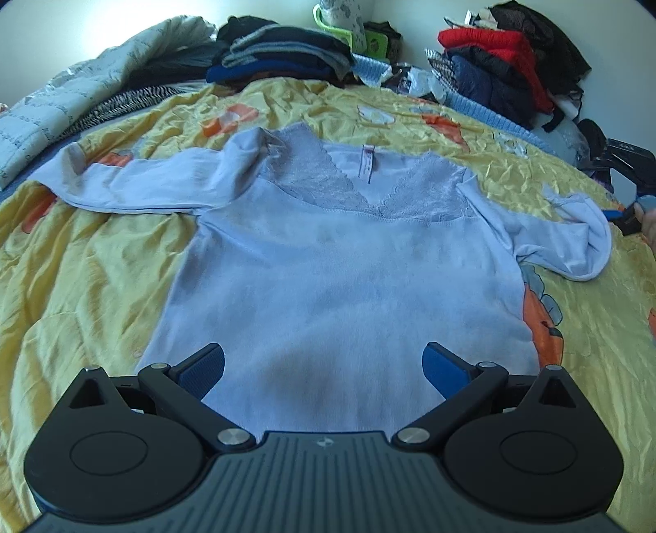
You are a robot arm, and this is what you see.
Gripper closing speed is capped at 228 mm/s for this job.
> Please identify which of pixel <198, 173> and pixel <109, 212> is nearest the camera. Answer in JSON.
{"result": "pixel <109, 212>"}
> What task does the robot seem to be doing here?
Folding or laying out clothing
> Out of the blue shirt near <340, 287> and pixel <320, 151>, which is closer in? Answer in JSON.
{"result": "blue shirt near <340, 287>"}
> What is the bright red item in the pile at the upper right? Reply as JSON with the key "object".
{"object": "piece of clothing or fabric"}
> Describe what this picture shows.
A pale long-sleeved top lies spread out on a yellow patterned bed cover, with a dark two-fingered gripper in front and piles of clothes behind.
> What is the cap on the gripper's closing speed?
228 mm/s
